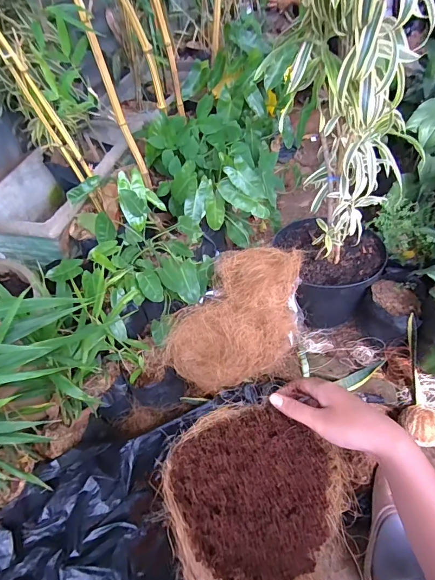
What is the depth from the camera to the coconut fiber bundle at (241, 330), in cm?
81.9
